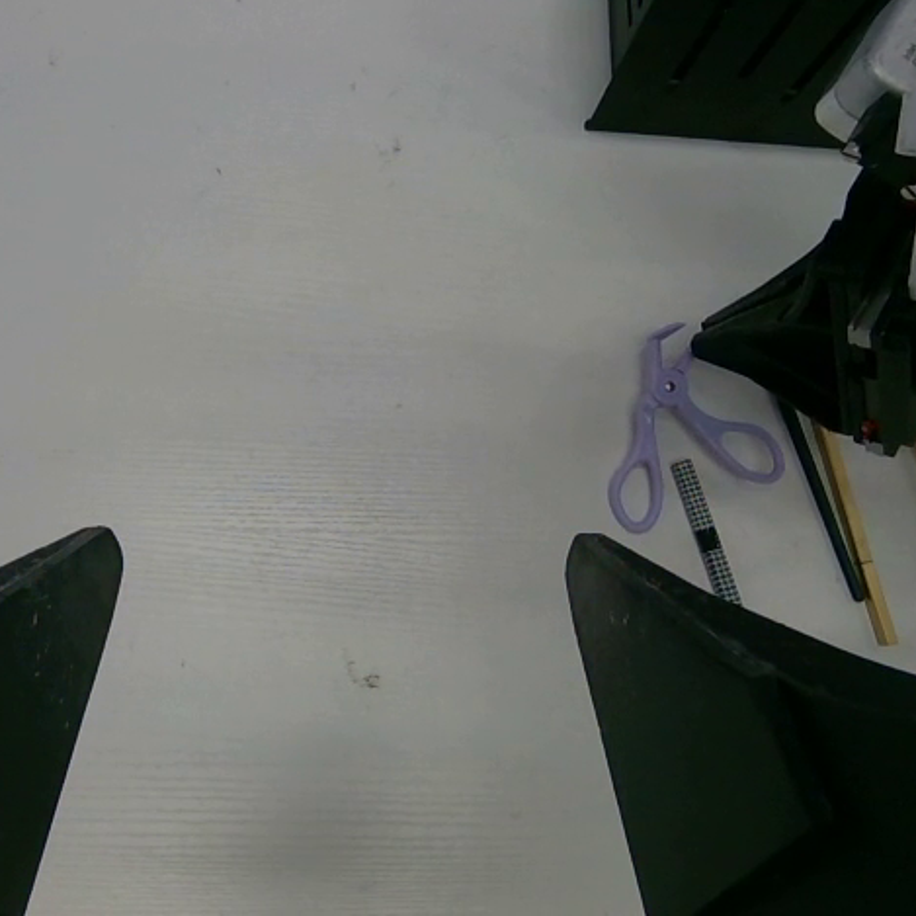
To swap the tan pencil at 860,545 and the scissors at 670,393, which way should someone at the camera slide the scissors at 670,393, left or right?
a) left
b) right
b
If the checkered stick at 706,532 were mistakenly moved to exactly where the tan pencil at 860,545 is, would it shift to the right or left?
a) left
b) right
b
